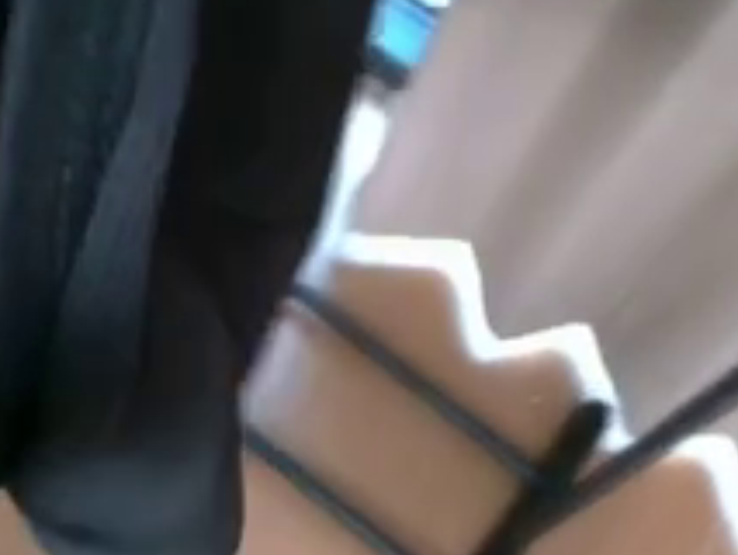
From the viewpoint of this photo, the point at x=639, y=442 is 33.9 inches away.
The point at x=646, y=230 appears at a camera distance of 41.5 inches.
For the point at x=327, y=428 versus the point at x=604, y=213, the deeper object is the point at x=327, y=428.
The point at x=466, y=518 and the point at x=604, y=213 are 14.0 inches apart.
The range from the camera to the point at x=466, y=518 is 45.6 inches.
